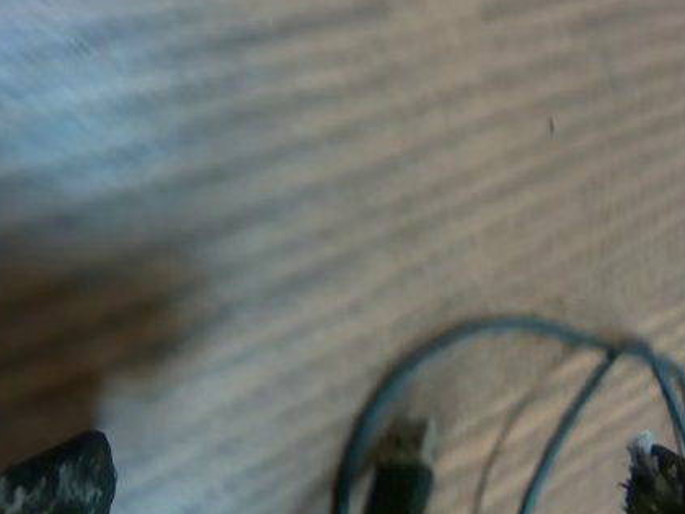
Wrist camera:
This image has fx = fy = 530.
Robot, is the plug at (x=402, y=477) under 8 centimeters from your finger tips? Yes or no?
Yes
